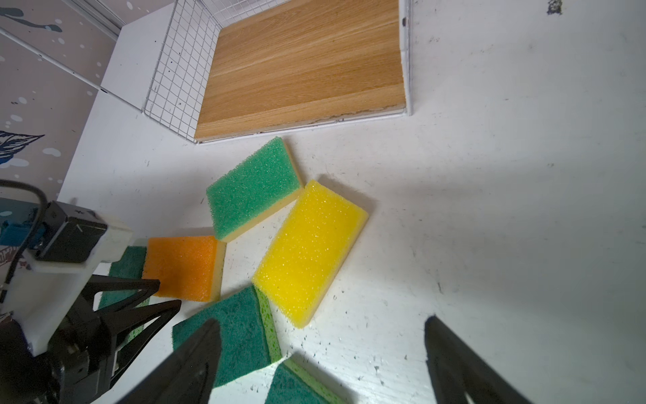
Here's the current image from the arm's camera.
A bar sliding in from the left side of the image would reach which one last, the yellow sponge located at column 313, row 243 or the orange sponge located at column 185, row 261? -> The yellow sponge
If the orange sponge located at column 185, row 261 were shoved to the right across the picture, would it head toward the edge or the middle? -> The middle
